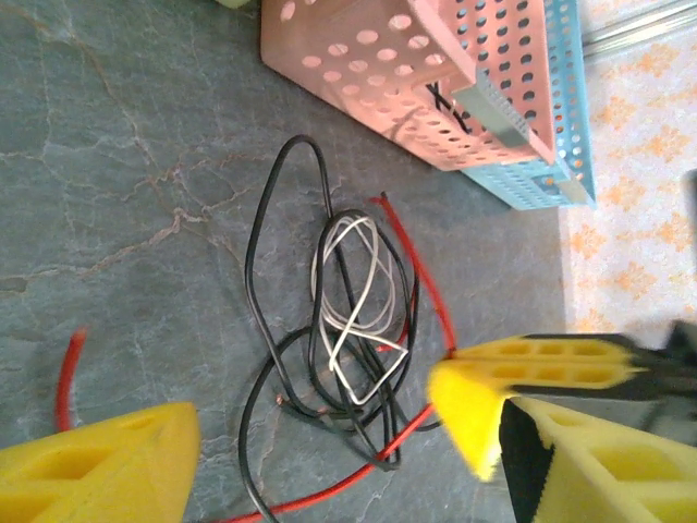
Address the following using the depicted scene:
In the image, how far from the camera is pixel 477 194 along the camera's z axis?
414mm

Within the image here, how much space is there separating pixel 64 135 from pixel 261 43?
102 mm

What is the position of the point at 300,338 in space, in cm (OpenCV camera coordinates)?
(-2.1, 3.6, 20.6)

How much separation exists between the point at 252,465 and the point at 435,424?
0.533ft

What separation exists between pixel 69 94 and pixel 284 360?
0.430 ft

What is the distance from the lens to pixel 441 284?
334 mm

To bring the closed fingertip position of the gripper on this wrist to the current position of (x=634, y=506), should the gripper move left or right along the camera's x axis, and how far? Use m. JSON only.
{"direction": "right", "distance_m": 0.036}

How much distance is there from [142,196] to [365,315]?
141 millimetres

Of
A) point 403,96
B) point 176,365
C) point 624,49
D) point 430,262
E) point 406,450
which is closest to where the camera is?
point 176,365

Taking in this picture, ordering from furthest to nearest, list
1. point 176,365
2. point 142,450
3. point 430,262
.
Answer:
point 430,262
point 176,365
point 142,450

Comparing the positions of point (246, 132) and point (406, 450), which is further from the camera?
point (406, 450)

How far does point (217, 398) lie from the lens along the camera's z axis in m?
0.166

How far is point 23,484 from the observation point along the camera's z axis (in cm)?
6.1

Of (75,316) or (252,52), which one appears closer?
(75,316)

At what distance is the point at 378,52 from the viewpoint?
183 millimetres

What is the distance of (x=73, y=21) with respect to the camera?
13.7 cm

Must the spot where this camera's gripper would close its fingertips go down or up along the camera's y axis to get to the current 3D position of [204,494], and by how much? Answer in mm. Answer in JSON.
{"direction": "down", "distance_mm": 51}

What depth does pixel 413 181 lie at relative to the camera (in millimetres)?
311

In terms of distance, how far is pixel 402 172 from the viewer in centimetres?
30.0

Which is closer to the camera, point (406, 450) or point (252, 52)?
point (252, 52)

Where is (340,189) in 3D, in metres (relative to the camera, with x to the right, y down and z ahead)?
(-0.002, -0.041, 0.241)

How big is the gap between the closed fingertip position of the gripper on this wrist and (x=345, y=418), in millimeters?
139

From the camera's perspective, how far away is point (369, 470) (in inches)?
9.18

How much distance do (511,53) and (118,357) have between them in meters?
0.332

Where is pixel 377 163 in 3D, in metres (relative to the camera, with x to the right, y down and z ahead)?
(0.022, -0.063, 0.275)

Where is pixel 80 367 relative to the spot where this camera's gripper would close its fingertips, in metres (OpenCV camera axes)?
(-0.081, -0.003, 0.036)

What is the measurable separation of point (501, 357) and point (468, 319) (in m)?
0.222
